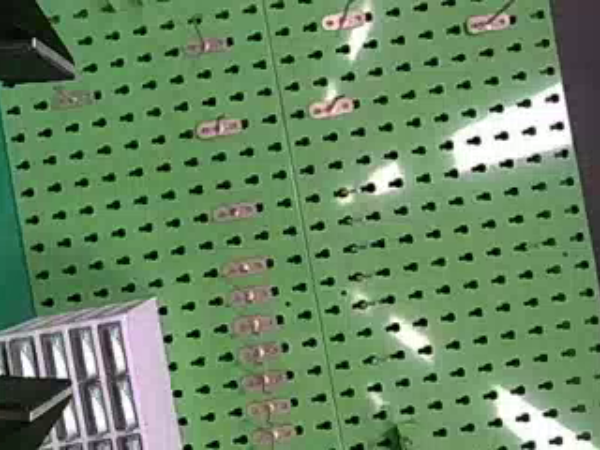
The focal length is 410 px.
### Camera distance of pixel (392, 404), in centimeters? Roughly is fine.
In this image, the depth of pixel (392, 404) is roughly 72 cm.

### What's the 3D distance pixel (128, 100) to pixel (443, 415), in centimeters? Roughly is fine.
The segment joining pixel (128, 100) and pixel (443, 415) has a length of 79 cm.

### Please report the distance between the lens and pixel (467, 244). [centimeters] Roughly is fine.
The camera is separated from pixel (467, 244) by 74 cm.

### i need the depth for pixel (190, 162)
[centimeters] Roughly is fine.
The range from the camera to pixel (190, 162) is 73 cm.

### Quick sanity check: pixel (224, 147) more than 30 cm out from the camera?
yes

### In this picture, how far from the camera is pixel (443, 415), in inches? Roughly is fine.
The camera sees pixel (443, 415) at a depth of 29 in.

